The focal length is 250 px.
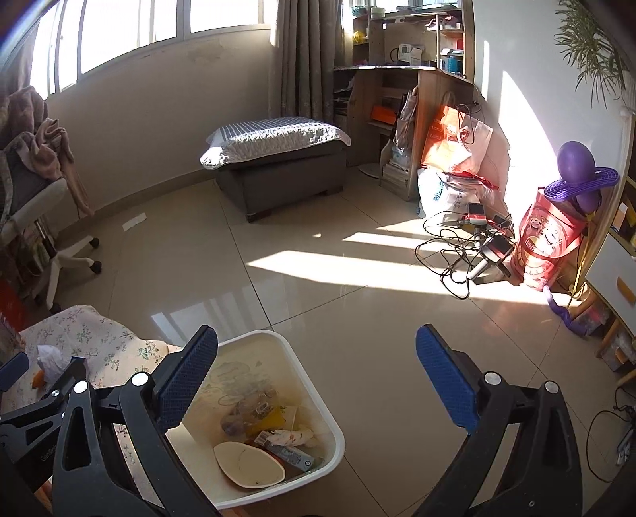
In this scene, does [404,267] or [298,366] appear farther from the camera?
[404,267]

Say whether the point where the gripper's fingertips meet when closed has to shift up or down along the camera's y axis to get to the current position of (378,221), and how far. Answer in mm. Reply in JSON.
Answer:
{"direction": "up", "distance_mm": 206}

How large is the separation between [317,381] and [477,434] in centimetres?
55.1

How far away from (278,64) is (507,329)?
67.70 inches

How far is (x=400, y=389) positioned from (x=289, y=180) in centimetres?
92.0

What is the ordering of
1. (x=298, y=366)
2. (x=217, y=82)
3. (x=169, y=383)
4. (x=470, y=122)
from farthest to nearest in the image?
(x=217, y=82)
(x=470, y=122)
(x=298, y=366)
(x=169, y=383)

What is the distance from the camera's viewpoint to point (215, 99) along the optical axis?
1260 millimetres

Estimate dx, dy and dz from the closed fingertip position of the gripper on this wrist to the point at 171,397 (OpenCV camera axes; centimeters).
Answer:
(-5.1, 1.1, -6.6)

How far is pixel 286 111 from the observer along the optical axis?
1368mm

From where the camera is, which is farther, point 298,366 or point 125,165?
point 125,165

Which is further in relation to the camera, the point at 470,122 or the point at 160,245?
the point at 160,245

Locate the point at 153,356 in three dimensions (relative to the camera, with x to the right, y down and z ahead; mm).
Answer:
(-266, 155, 309)

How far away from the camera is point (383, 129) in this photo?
1.379m

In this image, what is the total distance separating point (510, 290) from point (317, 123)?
1.084 metres

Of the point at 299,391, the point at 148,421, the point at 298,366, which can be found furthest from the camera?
the point at 299,391

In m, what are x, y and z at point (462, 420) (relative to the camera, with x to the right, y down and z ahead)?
(0.049, 0.055, 0.059)

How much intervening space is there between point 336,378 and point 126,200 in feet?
5.712

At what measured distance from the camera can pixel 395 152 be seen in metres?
1.170

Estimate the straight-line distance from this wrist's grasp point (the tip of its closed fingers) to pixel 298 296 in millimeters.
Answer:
619

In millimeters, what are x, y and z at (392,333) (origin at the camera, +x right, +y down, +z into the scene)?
(201, 200, 625)

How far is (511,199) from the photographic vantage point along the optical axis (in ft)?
2.890

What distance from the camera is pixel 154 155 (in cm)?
127.9

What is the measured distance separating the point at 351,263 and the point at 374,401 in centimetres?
47.5

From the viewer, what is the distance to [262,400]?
15.05 inches

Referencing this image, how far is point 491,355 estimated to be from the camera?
532 millimetres

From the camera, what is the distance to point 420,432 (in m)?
0.414

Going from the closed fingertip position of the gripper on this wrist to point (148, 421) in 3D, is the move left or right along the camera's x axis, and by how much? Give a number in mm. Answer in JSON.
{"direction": "left", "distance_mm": 48}
